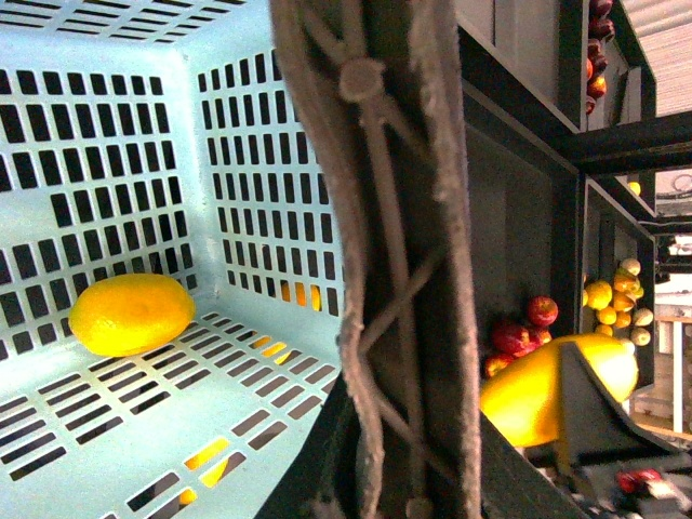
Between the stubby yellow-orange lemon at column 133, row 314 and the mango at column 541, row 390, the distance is 24.4 cm.
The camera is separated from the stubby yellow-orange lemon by 27.4 cm.
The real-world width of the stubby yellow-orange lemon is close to 5.3 cm.
